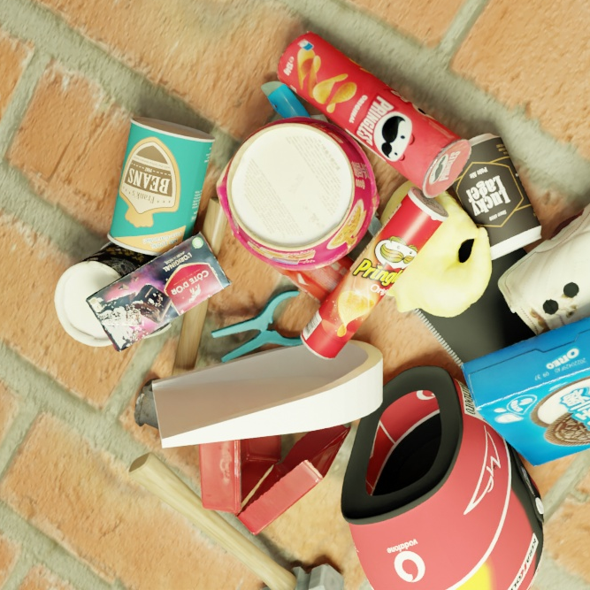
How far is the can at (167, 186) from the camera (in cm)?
97.4
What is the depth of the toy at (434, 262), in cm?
92.7
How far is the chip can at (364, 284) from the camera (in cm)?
90.0
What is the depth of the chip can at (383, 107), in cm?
88.9
